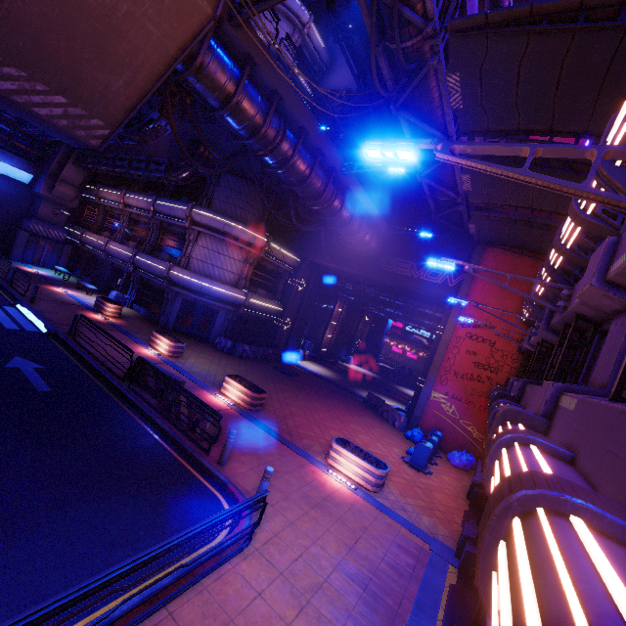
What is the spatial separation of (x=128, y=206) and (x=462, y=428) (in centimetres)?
3131

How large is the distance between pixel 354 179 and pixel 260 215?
9.16m

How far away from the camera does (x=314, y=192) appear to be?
15.8 metres

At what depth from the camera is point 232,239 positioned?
22.7 meters

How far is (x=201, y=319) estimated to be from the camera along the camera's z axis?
2398 centimetres

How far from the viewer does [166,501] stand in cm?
736

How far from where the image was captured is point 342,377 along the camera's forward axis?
101ft

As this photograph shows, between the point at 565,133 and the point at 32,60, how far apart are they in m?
13.8

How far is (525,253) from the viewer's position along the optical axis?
59.1 ft

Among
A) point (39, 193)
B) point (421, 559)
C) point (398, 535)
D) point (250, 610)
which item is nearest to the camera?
point (250, 610)

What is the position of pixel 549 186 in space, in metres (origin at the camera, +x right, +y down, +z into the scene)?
(2.48, -1.33, 3.29)

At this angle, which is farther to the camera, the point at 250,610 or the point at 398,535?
the point at 398,535

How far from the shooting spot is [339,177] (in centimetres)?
1669

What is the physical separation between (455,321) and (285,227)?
15.8 m

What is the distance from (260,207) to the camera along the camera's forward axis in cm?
2392

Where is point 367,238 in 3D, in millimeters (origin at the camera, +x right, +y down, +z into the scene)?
(3767, -5192, 21719)

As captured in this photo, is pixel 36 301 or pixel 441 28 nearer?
pixel 441 28

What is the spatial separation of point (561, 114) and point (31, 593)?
15199mm

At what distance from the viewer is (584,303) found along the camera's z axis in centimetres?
563

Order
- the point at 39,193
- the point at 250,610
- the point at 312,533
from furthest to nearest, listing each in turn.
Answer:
the point at 39,193
the point at 312,533
the point at 250,610

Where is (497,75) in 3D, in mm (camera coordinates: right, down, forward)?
(4832, -6216, 8203)

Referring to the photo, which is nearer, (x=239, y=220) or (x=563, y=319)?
(x=563, y=319)

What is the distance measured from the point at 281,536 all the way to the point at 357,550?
6.65 ft
